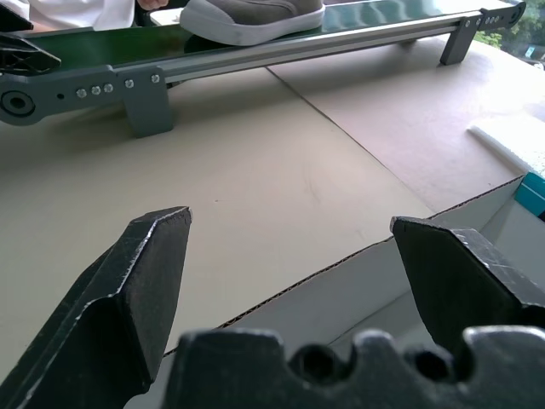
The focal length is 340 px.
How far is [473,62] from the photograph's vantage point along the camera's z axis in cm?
48.2

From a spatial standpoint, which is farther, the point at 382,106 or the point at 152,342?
the point at 382,106

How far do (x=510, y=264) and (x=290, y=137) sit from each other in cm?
27.5

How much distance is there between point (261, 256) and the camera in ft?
0.71

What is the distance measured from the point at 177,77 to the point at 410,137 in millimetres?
229

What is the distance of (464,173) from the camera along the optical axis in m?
0.30

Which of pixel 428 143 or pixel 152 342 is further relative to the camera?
pixel 428 143

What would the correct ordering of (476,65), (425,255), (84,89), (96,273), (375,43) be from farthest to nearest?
(476,65), (375,43), (84,89), (425,255), (96,273)

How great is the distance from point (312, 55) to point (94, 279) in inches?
12.54

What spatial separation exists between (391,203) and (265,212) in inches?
4.02

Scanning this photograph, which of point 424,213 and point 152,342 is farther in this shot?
point 424,213

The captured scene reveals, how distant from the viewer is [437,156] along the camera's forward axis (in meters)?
0.32

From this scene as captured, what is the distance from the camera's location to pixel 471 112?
38.2 centimetres

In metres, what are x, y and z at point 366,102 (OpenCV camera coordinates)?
(0.113, -0.115, 0.382)

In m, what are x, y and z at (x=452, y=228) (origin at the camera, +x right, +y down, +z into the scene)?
(0.043, 0.006, 0.078)

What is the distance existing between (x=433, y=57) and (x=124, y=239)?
1.805 feet

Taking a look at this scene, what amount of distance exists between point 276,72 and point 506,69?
0.33 m

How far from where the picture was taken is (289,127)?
1.128 ft

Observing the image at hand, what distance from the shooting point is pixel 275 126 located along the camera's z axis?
34.3cm

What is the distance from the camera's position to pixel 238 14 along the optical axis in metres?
0.29

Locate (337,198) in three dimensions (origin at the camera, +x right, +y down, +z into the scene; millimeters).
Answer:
(55, -4, 267)

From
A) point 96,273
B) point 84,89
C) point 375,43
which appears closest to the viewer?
point 96,273

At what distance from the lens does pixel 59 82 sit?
0.793 ft
